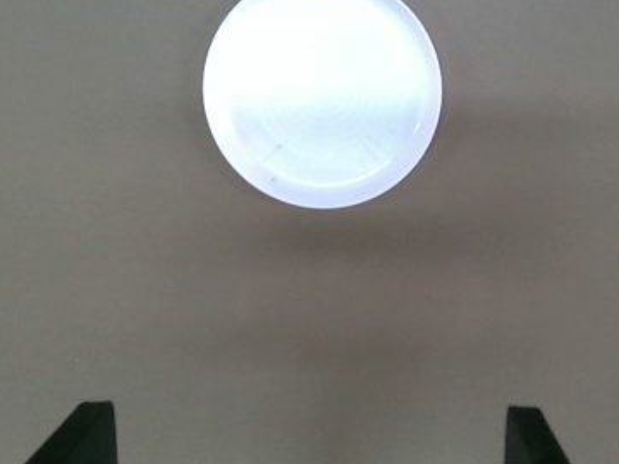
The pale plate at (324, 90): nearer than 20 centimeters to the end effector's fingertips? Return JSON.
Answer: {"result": false}
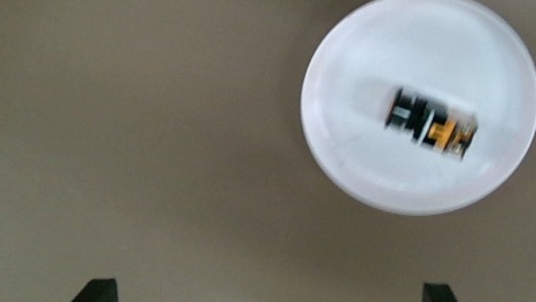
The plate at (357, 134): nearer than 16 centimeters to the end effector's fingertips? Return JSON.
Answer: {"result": false}
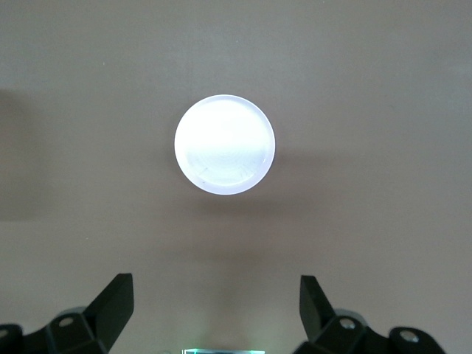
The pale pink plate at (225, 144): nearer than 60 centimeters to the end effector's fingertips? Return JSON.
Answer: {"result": true}
